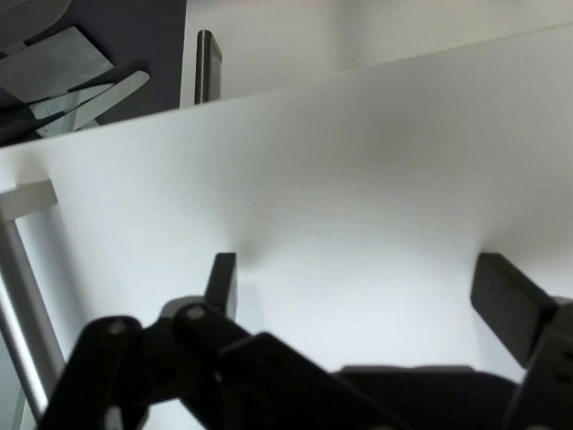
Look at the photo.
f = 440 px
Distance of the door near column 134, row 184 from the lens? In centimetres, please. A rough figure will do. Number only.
17
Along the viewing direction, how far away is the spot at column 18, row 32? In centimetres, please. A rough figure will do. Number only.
58
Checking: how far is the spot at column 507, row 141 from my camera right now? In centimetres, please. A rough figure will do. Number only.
16
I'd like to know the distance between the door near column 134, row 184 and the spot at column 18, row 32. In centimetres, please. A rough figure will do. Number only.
56
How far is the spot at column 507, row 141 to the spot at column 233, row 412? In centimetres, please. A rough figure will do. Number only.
13
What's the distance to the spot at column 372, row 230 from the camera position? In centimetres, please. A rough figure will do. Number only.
17
